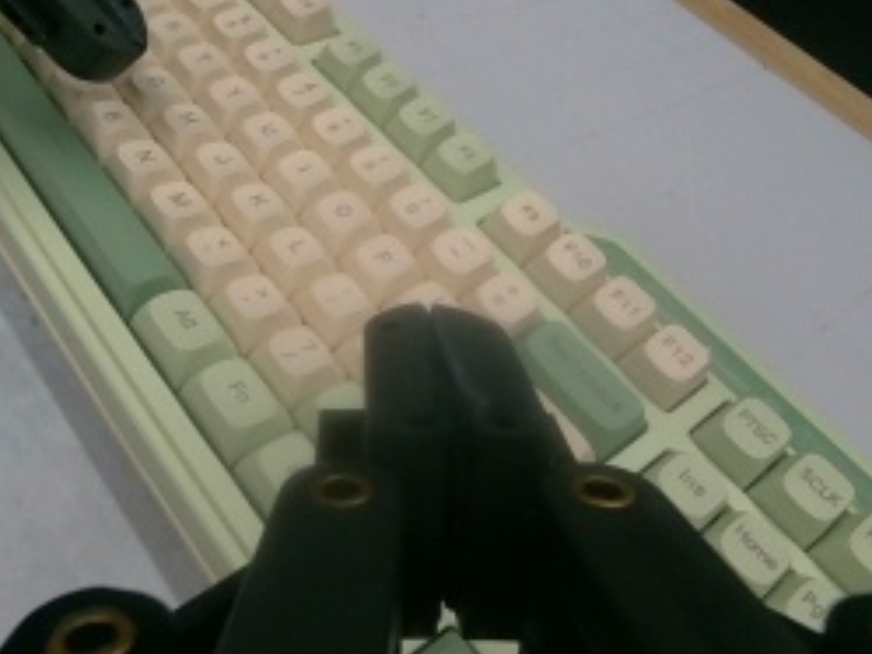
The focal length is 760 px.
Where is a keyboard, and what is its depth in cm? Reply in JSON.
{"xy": [229, 201], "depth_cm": 20.7}
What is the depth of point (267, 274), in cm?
20.0
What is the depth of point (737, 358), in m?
0.212
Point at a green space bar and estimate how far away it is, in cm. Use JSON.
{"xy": [134, 271], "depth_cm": 18.7}
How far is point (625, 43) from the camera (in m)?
0.383
